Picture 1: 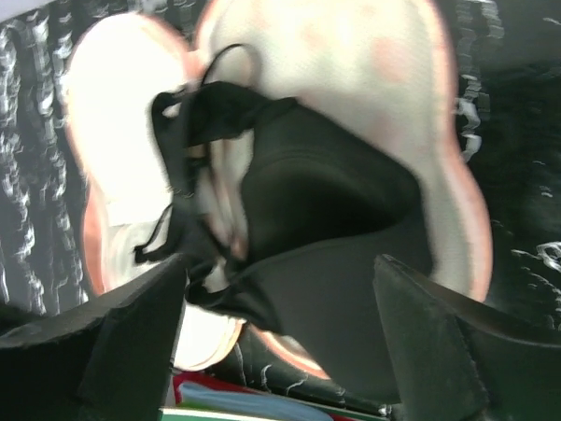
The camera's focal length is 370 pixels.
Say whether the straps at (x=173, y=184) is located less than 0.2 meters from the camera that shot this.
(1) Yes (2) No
(2) No
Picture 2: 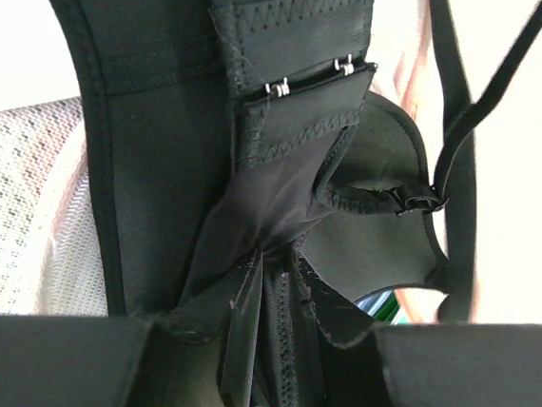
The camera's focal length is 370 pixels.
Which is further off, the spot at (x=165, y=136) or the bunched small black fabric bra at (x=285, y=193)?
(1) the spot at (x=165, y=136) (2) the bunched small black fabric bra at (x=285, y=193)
(2) the bunched small black fabric bra at (x=285, y=193)
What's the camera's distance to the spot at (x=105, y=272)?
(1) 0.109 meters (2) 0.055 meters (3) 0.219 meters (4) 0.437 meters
(1) 0.109 meters
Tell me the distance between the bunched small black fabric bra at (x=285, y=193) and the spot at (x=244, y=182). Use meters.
0.021 meters
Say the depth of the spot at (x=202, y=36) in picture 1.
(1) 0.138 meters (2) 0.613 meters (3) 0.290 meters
(3) 0.290 meters
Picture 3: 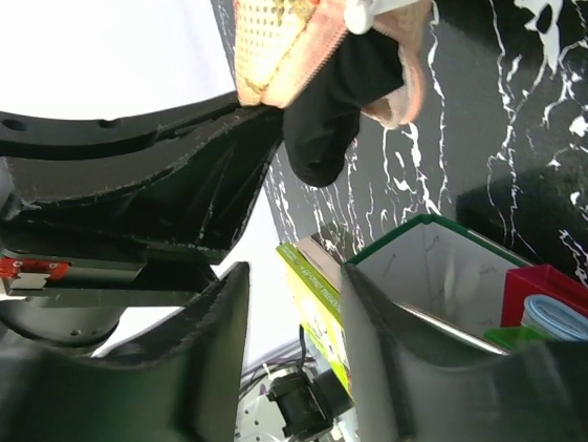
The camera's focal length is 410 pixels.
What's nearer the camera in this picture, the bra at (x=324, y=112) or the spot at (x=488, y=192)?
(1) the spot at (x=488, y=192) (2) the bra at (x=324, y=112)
(2) the bra at (x=324, y=112)
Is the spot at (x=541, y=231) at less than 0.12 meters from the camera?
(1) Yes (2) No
(2) No
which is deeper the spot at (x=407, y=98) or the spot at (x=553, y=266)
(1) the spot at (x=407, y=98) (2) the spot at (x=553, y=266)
(2) the spot at (x=553, y=266)
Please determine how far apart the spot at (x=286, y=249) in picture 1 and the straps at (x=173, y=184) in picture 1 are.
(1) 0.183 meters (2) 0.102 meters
(2) 0.102 meters
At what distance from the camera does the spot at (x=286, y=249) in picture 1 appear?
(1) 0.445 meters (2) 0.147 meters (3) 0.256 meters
(3) 0.256 meters
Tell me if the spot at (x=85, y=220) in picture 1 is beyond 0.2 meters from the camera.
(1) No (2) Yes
(2) Yes
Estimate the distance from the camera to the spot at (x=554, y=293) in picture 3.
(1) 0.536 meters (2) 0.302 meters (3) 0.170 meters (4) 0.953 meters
(3) 0.170 meters
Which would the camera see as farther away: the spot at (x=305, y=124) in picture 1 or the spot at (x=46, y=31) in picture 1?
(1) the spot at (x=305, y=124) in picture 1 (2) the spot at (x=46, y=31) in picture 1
(2) the spot at (x=46, y=31) in picture 1
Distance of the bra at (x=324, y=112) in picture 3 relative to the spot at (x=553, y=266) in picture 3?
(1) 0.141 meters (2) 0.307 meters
(1) 0.141 meters
